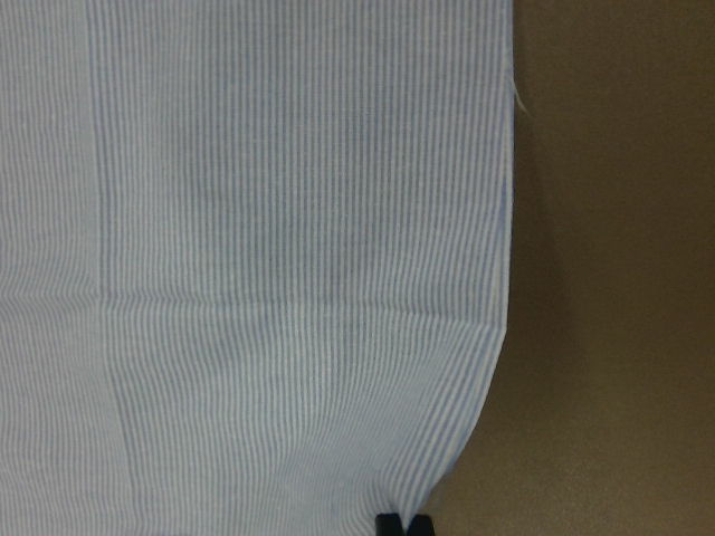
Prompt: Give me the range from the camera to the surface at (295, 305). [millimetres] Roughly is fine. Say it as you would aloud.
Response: one hundred ninety-seven millimetres

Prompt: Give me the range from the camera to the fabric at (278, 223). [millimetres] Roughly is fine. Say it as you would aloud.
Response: one hundred ninety-two millimetres

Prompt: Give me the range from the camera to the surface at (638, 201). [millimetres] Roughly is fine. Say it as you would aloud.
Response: one hundred seventy-five millimetres

